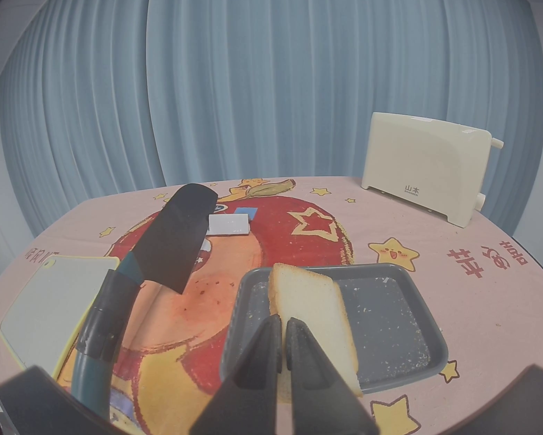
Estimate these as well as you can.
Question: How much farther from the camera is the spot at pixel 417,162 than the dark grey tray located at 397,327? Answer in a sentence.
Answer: The spot at pixel 417,162 sits deeper in the scene than the dark grey tray located at 397,327, by 0.138 m.

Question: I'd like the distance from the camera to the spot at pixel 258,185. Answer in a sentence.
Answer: The camera sees the spot at pixel 258,185 at a depth of 0.413 m.

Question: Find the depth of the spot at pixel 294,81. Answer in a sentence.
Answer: The range from the camera to the spot at pixel 294,81 is 0.705 m.

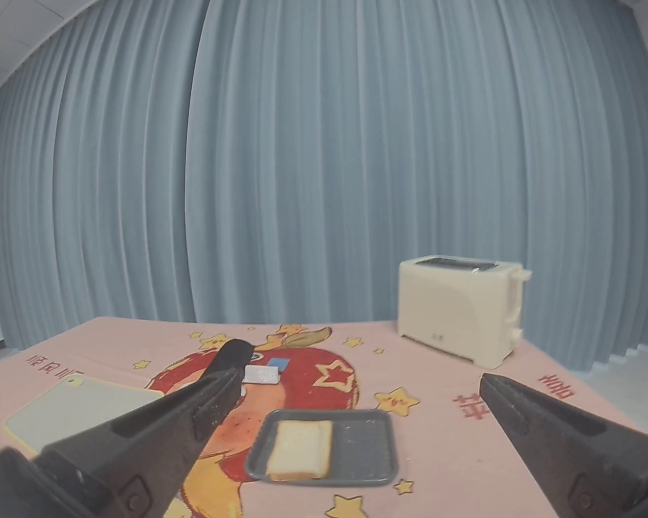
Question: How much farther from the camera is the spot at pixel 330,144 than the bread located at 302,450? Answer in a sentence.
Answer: The spot at pixel 330,144 sits deeper in the scene than the bread located at 302,450, by 0.788 m.

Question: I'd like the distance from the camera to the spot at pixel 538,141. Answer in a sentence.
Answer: The camera sees the spot at pixel 538,141 at a depth of 0.881 m.

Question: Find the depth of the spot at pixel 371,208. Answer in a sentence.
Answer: The range from the camera to the spot at pixel 371,208 is 1.030 m.

